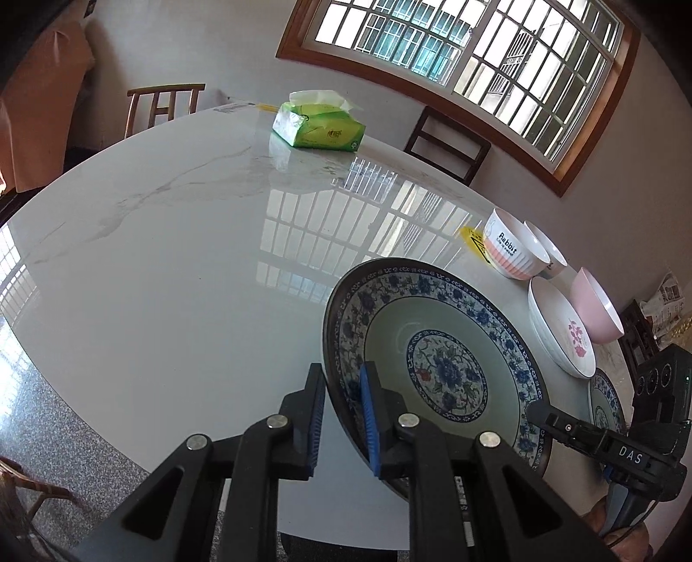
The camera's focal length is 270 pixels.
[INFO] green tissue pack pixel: (x=319, y=125)
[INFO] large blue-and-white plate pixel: (x=432, y=367)
